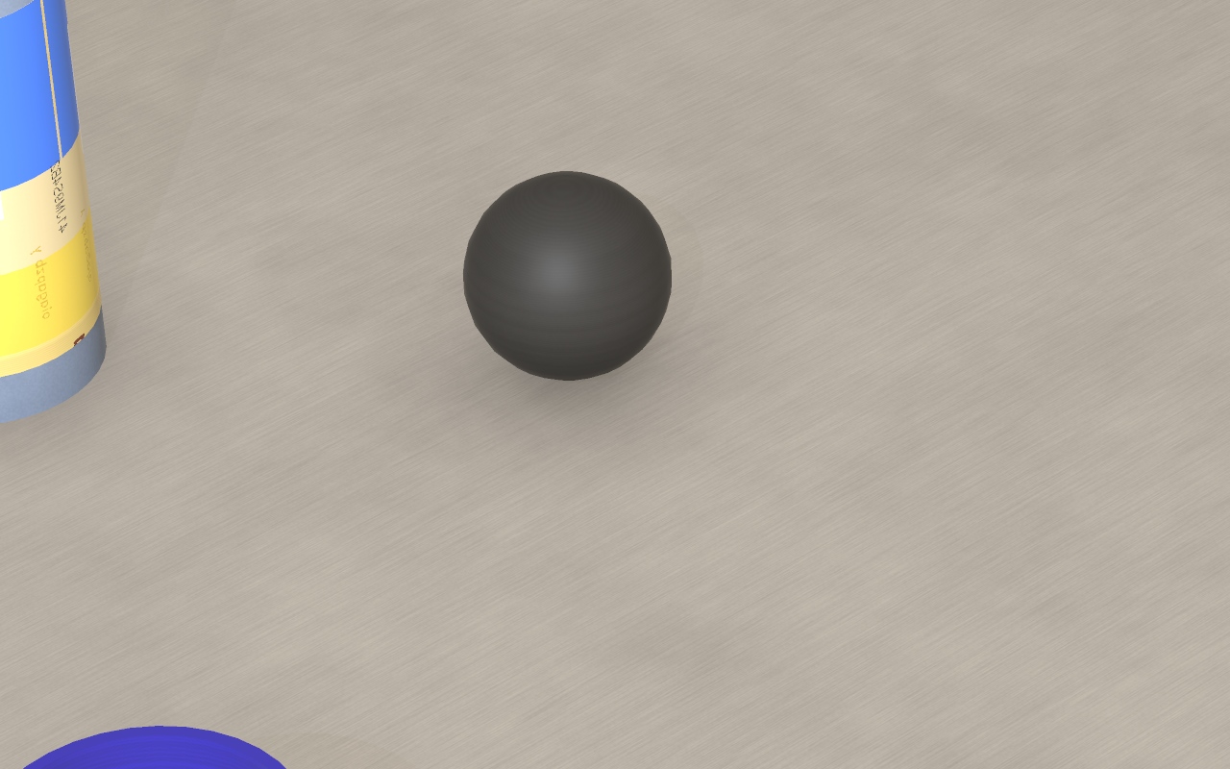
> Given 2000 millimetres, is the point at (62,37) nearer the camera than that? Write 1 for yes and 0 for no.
1
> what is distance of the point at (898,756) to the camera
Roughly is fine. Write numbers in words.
one thousand fifty-nine millimetres
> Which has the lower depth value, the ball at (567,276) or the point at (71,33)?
the ball at (567,276)
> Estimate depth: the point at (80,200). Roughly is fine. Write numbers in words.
one thousand one hundred seventy-three millimetres
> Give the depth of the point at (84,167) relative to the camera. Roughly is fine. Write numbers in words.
one thousand one hundred seventy-seven millimetres
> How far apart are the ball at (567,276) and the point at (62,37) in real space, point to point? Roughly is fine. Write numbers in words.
one hundred forty-seven millimetres
